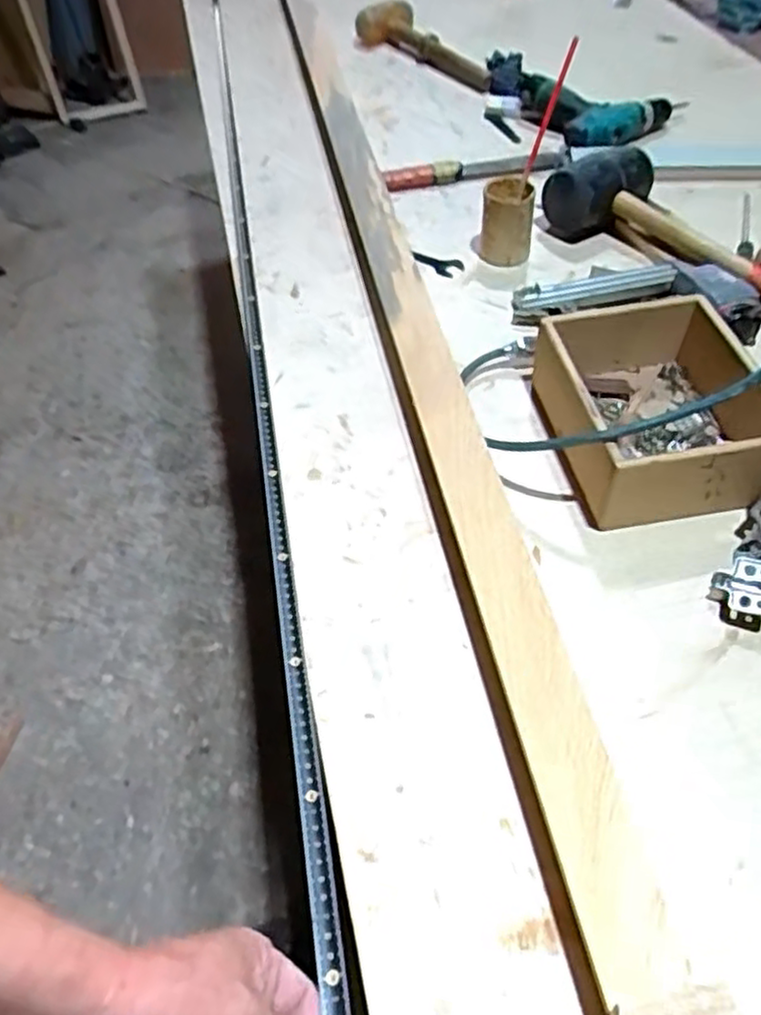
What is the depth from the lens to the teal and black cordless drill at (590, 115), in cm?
112.9
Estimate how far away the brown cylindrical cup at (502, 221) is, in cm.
89.9
